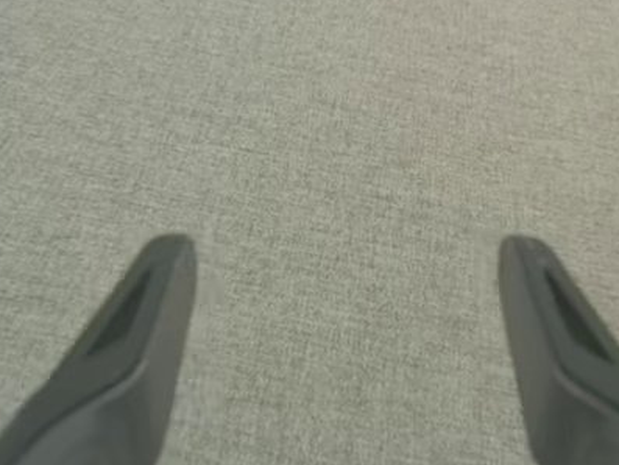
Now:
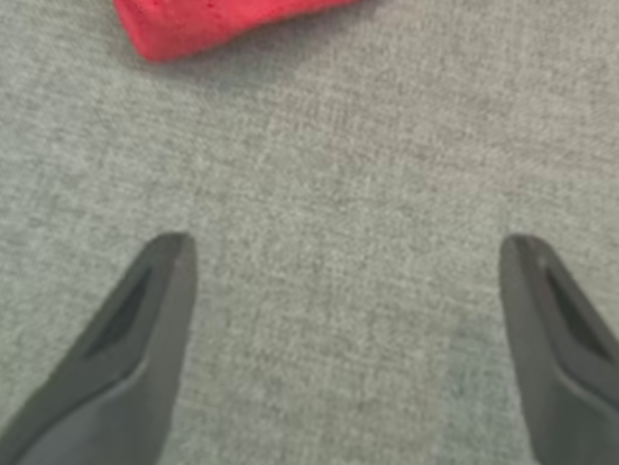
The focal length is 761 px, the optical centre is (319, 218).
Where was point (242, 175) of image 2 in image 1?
[290, 389]
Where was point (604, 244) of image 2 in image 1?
hidden
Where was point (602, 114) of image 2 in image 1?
hidden
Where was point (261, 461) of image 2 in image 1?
out of view
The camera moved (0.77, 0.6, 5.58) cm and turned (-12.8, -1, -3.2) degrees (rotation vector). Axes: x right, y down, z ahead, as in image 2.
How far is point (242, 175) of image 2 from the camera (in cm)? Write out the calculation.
In image 1: (290, 389)
Lens distortion: small
With the camera's turn undone = (290, 389) rotated by (12.8, 1, 3.2) degrees = (299, 215)
Disparity in x = 299 - 242 = 57 px
Pixels from centre = 299 - 319 = -20 px
Depth = (focal length * move right - pixels from centre * move ahead) / disparity = (761 * 0.77 - (-20) * 5.58) / 57 = (585.97 - (-111.6)) / 57 = 697.57 / 57 = 12.2 cm
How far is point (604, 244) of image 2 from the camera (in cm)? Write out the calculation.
In image 1: hidden, so can't triangulate
Depth ~ 12.5 cm
